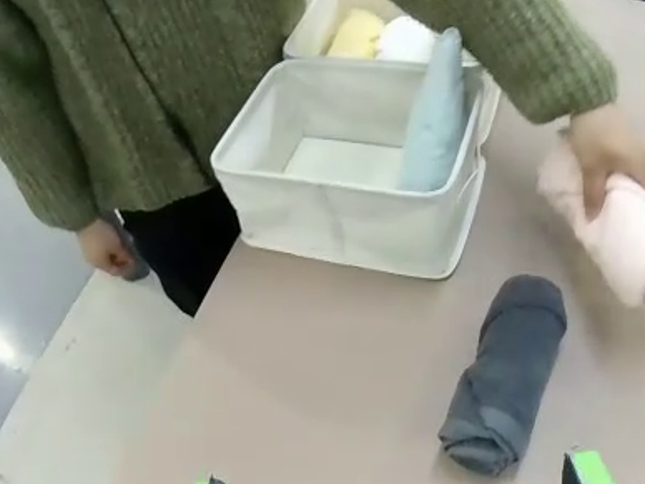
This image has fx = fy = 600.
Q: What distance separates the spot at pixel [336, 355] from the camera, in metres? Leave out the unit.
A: 0.652
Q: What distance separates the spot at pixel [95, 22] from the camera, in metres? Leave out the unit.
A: 0.621
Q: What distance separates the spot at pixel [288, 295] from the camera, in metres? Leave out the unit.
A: 0.715
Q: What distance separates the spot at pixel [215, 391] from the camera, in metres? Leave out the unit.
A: 0.649
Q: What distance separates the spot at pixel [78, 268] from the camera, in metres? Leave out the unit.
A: 2.077
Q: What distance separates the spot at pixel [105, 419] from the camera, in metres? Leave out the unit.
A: 1.634
